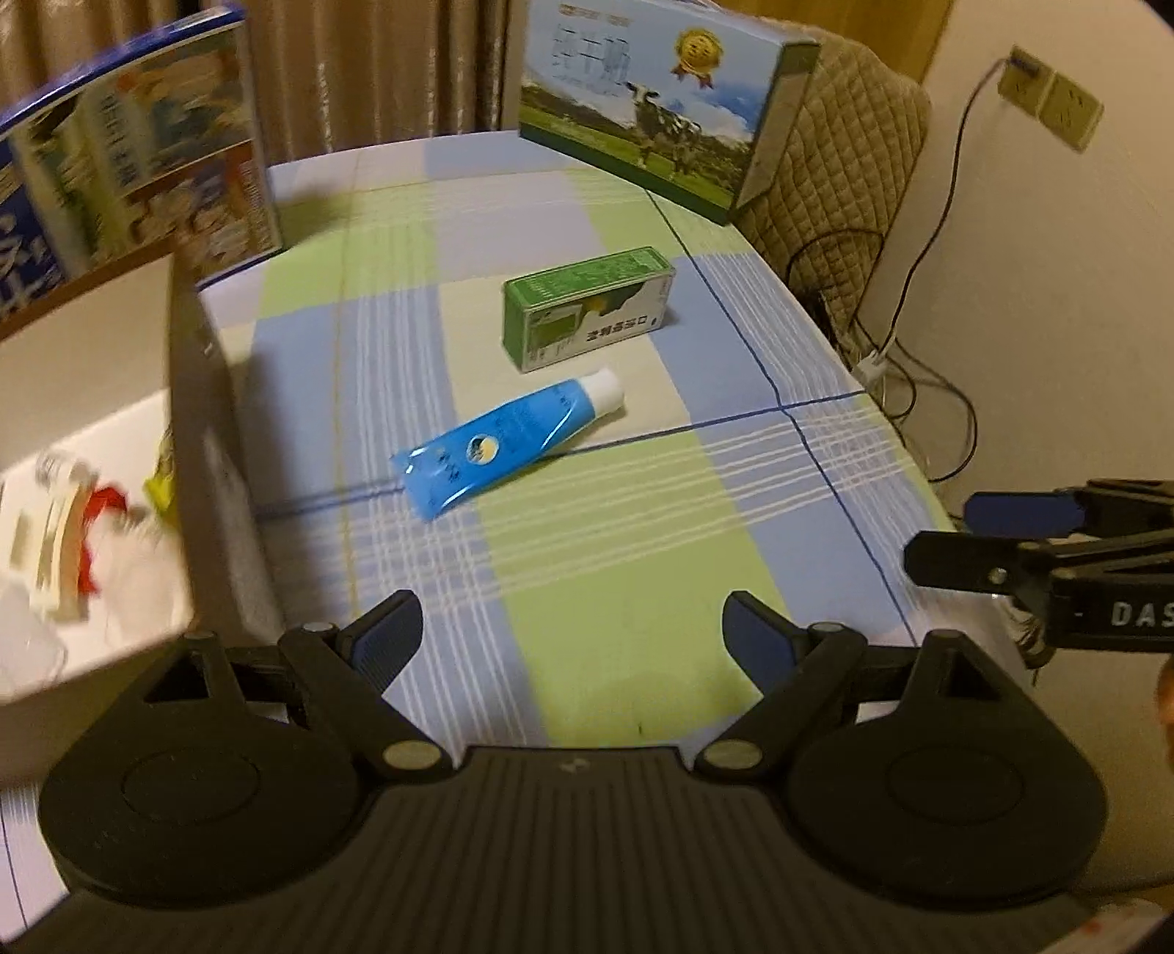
the brown box seen at [119, 356] distance from the blue tube seen at [450, 468]	246 mm
length estimate for the blue tube seen at [450, 468]	139 mm
